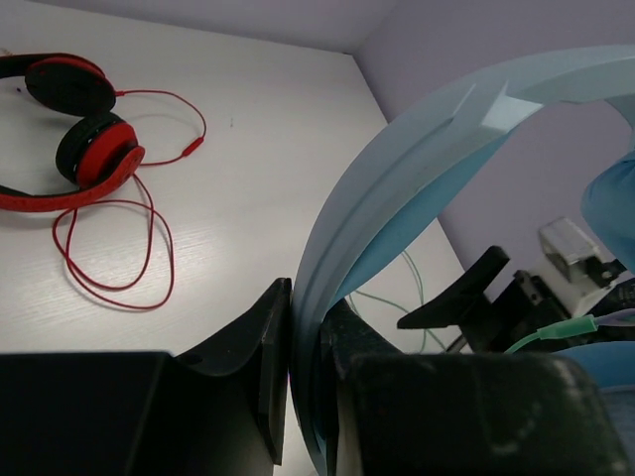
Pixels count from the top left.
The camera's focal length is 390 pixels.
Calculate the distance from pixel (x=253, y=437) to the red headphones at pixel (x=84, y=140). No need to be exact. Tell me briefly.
414 mm
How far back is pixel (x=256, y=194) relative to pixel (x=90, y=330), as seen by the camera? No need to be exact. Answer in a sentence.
It's 206 mm deeper.
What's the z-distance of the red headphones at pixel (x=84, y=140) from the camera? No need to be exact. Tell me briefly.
About 387 mm.
